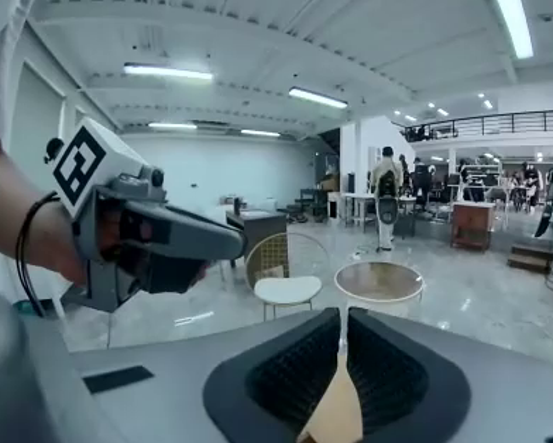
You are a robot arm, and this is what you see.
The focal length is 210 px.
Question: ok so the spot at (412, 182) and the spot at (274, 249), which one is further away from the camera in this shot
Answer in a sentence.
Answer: The spot at (412, 182) is more distant.

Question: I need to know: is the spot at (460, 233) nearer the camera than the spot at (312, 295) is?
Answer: no

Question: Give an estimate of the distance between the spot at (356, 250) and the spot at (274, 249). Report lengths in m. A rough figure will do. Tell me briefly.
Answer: ~1.6 meters

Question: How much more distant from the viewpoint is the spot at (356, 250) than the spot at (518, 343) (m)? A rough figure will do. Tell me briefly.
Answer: 2.5 meters behind.

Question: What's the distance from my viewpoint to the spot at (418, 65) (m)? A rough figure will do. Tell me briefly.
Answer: Roughly 2.2 meters.

